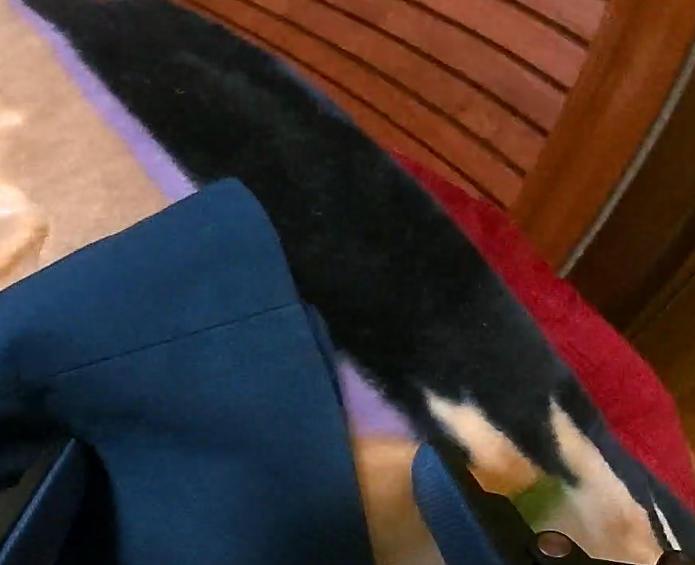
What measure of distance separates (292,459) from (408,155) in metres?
0.236

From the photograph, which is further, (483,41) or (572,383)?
(483,41)

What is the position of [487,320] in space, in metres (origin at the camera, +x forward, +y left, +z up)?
(0.170, -0.050, -0.013)

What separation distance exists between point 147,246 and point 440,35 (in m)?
0.204

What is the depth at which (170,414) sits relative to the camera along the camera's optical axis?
0.352 feet

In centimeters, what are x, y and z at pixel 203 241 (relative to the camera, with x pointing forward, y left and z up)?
(12.7, 3.8, 1.1)

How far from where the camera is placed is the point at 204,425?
109mm

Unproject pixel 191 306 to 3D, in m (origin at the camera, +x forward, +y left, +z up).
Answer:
(0.118, 0.039, -0.006)

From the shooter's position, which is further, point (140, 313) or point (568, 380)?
point (568, 380)

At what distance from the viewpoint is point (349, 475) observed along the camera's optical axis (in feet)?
0.375

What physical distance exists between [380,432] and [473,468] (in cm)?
3.0

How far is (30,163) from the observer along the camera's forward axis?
0.528 ft

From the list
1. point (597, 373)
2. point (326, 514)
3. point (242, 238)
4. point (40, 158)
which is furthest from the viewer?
point (597, 373)

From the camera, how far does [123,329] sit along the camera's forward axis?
0.109 meters

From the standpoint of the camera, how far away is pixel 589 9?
17.7cm

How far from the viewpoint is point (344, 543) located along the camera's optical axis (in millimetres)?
105

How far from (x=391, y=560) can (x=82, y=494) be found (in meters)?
0.076

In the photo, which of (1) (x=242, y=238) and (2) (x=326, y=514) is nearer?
(2) (x=326, y=514)

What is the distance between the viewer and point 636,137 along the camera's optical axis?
0.610ft

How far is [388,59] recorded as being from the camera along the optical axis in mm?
280

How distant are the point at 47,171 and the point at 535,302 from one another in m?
0.202

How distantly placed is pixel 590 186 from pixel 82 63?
0.828 feet

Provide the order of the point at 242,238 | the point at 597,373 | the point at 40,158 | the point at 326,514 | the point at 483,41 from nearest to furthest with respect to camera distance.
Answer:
the point at 326,514 < the point at 242,238 < the point at 40,158 < the point at 597,373 < the point at 483,41
